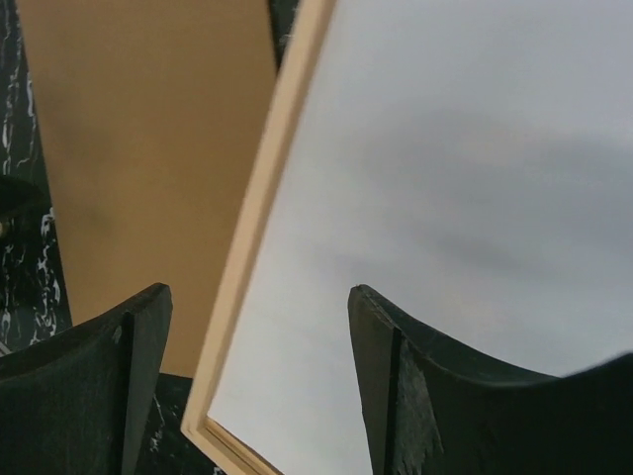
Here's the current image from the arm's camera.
The spot at (423, 143) is how far from the spot at (467, 317), in meters? 0.10
Estimate depth: the spot at (437, 362). Answer in meters. 0.08
How far does the camera sit from the spot at (70, 275), in meters? 0.43
How far back from the lens is the spot at (575, 307), in meters? 0.21
I need to know which of the spot at (54, 361) and the spot at (423, 143) is farther from the camera. spot at (423, 143)
Estimate depth: the spot at (467, 317). Answer in meters. 0.24
